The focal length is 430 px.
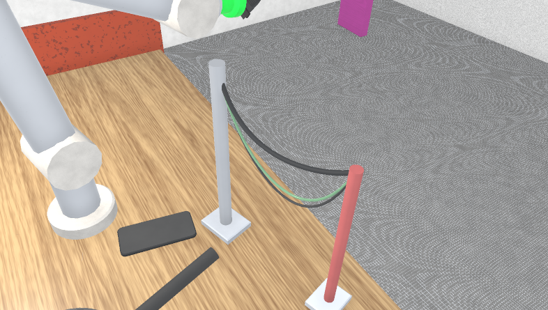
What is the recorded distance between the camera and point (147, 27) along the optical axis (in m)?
1.363

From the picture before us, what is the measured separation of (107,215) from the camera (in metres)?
0.828

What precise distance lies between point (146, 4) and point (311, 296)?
0.561 metres

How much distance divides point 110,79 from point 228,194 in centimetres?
69.8

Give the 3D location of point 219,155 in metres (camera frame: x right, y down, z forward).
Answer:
(-0.092, 0.001, 0.724)

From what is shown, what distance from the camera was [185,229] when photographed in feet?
2.751

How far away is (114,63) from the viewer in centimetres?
135.0

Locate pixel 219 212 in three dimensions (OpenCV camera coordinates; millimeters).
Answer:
(-111, 118, 866)

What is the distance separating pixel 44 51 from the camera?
48.61 inches

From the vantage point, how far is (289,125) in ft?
8.600

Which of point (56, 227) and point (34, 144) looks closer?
point (34, 144)

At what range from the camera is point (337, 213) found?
2085 millimetres

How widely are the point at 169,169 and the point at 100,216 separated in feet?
0.665

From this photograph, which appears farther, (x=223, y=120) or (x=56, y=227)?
(x=56, y=227)

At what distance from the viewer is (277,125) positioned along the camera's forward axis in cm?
261.7

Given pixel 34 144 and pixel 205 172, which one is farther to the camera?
pixel 205 172

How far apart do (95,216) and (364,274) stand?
0.523 metres
